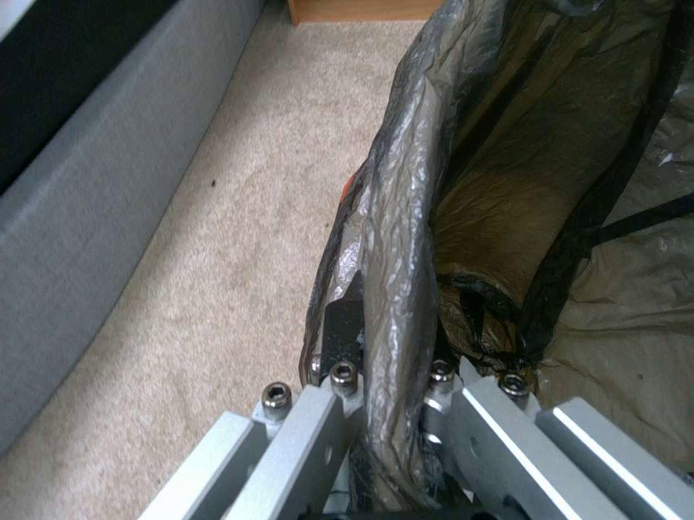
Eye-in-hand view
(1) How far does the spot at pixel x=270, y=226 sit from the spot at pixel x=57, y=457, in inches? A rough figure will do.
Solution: 17 inches
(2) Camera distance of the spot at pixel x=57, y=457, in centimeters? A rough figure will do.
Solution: 52 centimeters
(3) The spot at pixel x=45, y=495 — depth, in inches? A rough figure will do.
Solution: 19 inches
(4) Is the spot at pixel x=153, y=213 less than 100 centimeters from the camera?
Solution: yes
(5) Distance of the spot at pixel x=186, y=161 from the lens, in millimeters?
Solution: 772 millimeters
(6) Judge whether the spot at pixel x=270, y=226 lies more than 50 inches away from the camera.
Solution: no
